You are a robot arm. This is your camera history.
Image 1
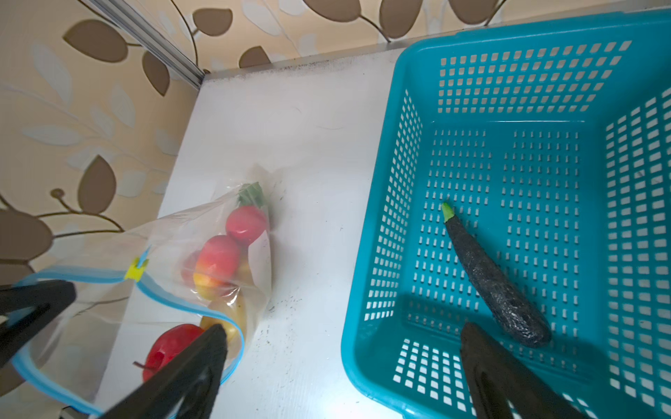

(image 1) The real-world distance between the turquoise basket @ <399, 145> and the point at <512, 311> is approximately 0.201 m.
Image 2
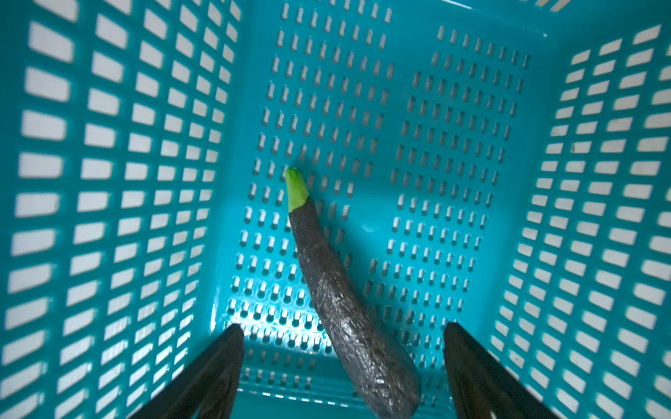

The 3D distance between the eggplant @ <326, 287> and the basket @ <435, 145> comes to 0.113 m.
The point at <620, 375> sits 0.109 m from the camera.
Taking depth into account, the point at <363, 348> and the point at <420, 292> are 0.059 m apart.
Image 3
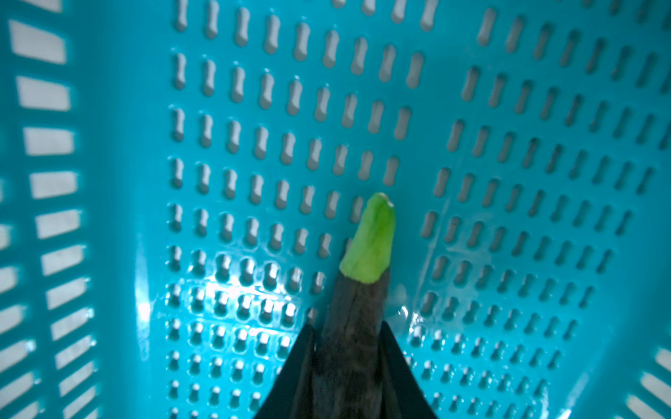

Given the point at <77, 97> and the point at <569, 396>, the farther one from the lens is the point at <569, 396>.
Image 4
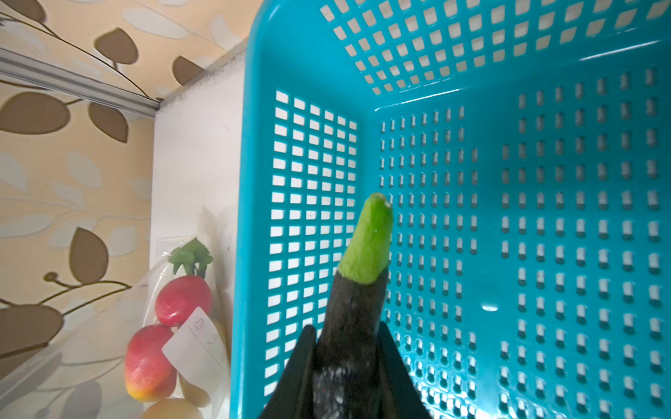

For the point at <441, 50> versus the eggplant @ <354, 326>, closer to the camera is the eggplant @ <354, 326>.
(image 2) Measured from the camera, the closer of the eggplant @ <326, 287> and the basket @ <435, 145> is the eggplant.
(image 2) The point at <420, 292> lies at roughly 0.172 m from the camera.
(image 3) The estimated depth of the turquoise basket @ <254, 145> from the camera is 0.079 m.
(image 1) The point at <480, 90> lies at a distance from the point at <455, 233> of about 0.171 m.
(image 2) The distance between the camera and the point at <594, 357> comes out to 0.118 m.
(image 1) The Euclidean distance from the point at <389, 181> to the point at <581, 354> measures 0.253 m.
